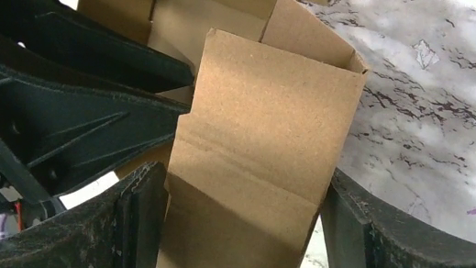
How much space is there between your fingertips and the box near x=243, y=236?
around 3.0 cm
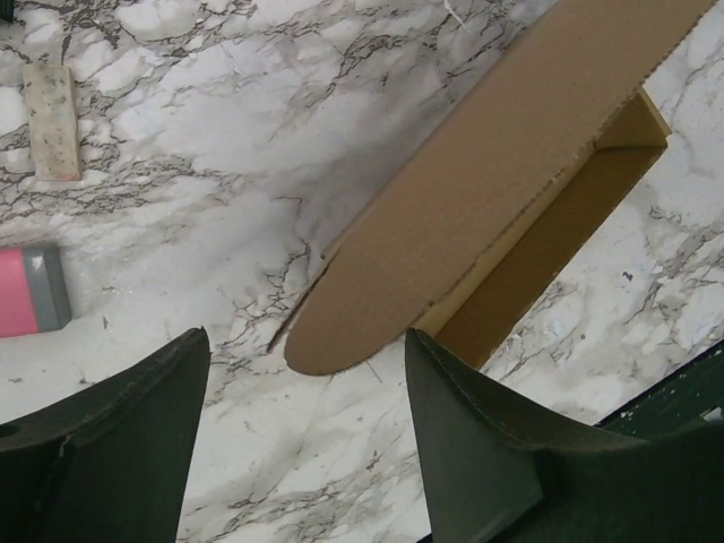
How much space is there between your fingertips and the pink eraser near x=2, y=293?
around 17.2 cm
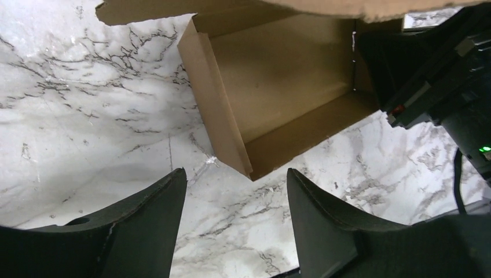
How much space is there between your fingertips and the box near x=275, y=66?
around 11.4 cm
